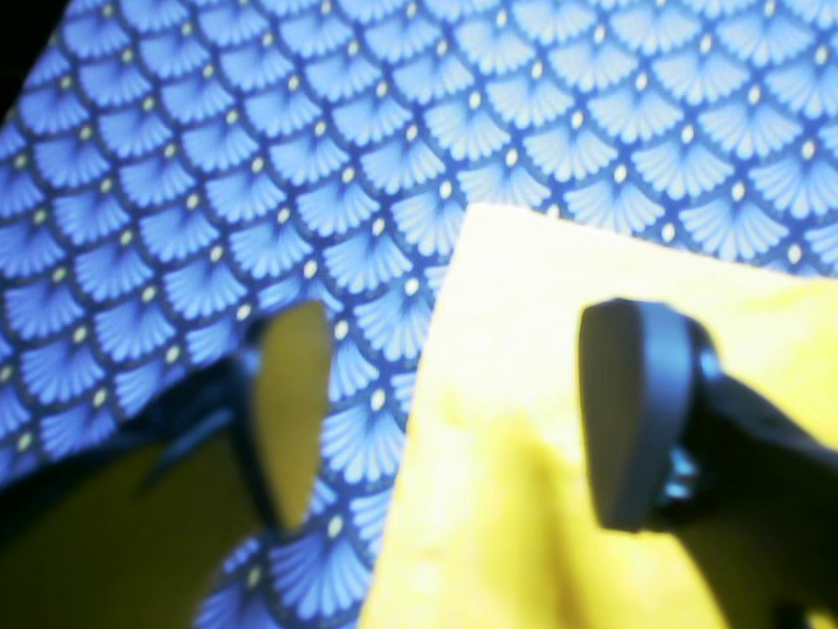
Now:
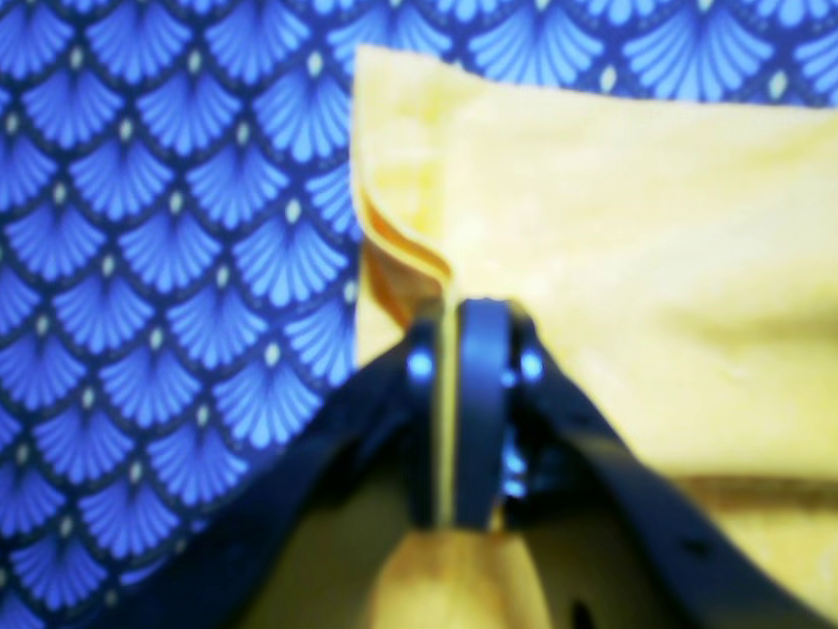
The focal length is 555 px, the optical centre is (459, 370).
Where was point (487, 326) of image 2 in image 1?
moved
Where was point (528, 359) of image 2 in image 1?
moved
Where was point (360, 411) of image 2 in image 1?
on the gripper
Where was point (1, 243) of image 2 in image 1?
out of view
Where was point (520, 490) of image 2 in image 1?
on the gripper
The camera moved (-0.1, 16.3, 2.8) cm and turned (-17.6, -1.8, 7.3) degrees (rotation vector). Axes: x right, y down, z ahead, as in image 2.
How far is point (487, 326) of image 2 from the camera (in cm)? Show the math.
In image 1: it moved, so can't triangulate
Depth ≈ 9.6 cm
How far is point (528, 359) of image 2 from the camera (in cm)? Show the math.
In image 1: it moved, so can't triangulate
Depth ≈ 9.6 cm
